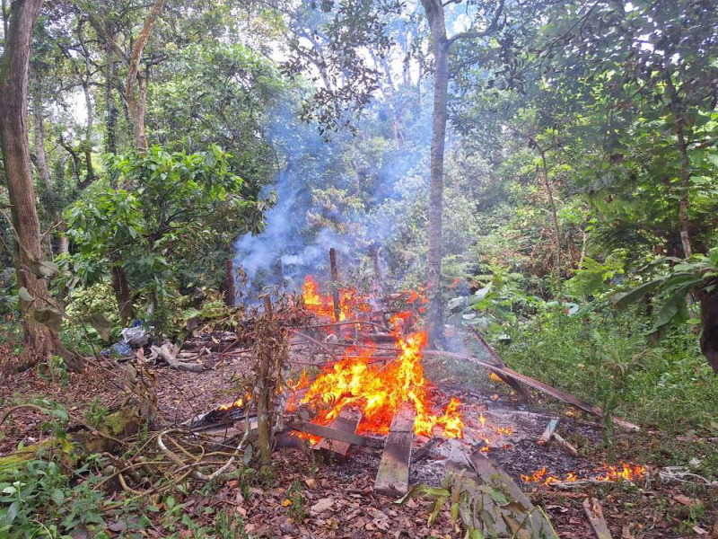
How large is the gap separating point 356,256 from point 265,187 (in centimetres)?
392

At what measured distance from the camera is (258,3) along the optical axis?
13.9 metres

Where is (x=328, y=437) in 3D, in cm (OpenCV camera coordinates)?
(-29, 162, 413)

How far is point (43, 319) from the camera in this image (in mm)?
2551

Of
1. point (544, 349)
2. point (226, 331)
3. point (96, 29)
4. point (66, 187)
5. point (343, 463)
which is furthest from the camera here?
point (66, 187)

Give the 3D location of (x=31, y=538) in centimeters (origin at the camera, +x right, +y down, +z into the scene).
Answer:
(-192, 158, 251)

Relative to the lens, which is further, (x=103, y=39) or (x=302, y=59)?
(x=103, y=39)

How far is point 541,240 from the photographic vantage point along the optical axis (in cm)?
1390

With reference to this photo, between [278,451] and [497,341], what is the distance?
4618 millimetres

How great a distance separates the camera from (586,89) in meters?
5.70

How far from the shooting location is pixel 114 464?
11.5 ft

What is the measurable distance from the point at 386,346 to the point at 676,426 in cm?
400

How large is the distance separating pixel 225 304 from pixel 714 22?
410 inches

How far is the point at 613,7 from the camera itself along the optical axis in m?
4.13

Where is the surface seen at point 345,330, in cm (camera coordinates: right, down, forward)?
(-28, 122, 859)

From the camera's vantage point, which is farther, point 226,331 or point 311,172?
point 311,172

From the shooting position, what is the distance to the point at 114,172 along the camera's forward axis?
9.02 meters

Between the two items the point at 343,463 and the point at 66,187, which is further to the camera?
the point at 66,187

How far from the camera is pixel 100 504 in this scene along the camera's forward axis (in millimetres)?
2990

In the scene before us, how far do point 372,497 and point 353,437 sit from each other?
0.72 m

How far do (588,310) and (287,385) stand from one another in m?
6.50

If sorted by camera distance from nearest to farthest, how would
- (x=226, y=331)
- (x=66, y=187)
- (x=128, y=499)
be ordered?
(x=128, y=499)
(x=226, y=331)
(x=66, y=187)

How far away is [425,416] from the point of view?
489 centimetres
